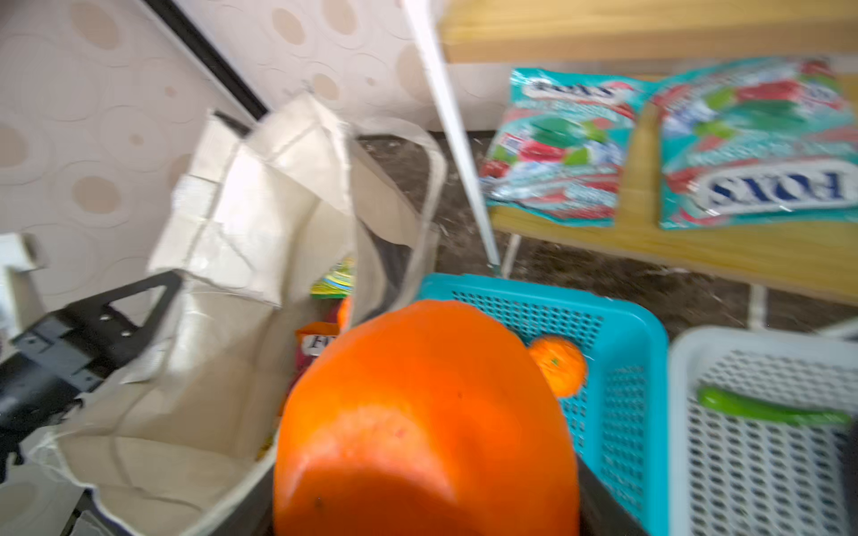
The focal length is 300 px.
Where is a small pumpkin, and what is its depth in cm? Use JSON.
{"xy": [424, 441], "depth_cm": 5.2}
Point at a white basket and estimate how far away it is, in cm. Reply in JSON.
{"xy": [755, 473], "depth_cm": 29.2}
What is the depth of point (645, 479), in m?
0.251
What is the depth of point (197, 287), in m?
0.328
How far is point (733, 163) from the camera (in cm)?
23.1
